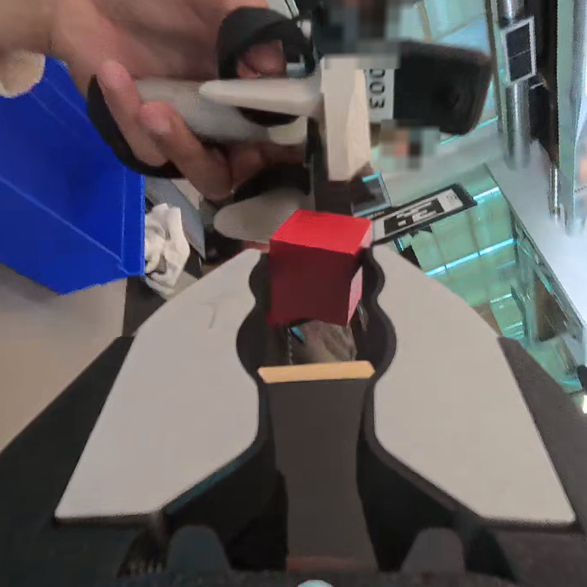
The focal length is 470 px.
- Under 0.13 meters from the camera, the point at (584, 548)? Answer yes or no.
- yes
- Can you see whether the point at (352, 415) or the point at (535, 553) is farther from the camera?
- the point at (352, 415)
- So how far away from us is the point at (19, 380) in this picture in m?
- 0.453 meters
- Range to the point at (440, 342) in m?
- 0.091 meters
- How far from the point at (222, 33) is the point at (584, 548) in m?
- 0.190 meters
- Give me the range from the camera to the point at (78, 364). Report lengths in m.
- 0.524 meters
